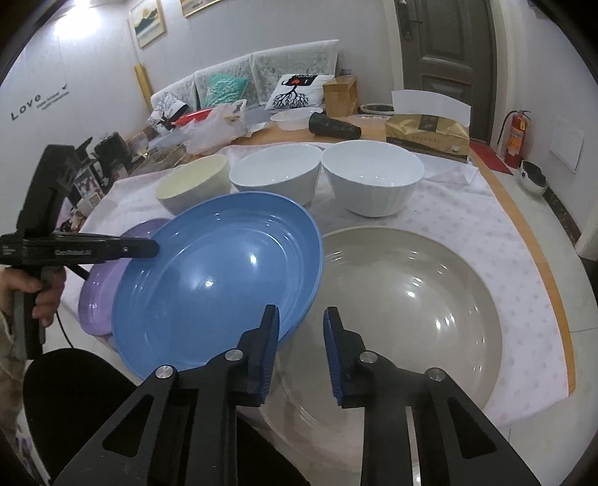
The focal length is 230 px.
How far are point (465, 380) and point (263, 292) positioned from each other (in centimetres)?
17.0

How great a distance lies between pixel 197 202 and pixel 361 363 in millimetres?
271

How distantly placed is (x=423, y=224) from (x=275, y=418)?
238mm

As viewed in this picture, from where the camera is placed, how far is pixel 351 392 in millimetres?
65

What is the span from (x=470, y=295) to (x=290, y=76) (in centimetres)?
169.8

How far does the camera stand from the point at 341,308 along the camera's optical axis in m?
0.18

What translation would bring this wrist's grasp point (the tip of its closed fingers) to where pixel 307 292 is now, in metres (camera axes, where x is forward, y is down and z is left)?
(0.020, -0.012, -0.005)

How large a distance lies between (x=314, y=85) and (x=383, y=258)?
1.45m

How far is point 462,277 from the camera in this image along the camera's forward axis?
15.9 cm

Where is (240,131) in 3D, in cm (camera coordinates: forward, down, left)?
(50.8, -31.1, 14.5)

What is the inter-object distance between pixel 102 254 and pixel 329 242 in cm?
20.6

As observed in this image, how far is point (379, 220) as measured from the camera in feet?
0.82

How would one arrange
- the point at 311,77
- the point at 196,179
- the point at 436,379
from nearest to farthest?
the point at 436,379 < the point at 196,179 < the point at 311,77

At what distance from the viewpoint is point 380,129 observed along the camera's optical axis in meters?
0.46

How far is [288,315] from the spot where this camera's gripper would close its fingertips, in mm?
20

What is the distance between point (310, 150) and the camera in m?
0.28

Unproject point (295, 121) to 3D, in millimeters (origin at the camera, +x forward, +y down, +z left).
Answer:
(509, -334, 8)

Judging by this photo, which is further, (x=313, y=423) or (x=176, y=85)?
(x=176, y=85)

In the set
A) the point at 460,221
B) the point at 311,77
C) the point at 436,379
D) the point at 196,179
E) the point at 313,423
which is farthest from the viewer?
the point at 311,77

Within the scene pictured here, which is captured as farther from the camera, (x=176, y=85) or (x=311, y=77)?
(x=176, y=85)

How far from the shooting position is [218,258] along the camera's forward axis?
0.667ft

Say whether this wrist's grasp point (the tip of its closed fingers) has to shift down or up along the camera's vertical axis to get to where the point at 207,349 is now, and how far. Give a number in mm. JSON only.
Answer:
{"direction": "down", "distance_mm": 31}

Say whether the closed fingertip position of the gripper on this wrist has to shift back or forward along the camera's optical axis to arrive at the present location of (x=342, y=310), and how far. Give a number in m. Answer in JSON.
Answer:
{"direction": "forward", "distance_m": 0.052}

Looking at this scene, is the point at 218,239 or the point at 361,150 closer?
the point at 218,239

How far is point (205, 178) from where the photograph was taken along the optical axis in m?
0.34

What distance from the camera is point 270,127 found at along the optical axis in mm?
595

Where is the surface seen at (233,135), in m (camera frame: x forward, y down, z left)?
(0.491, -0.290, 0.159)
